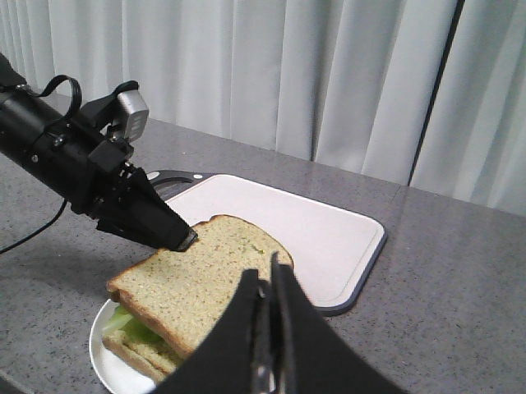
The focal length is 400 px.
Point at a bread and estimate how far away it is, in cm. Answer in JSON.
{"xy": [177, 291], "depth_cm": 33.3}
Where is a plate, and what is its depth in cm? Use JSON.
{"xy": [121, 379], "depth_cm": 32.6}
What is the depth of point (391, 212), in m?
0.65
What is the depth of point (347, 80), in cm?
74.6
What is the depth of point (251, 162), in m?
0.80
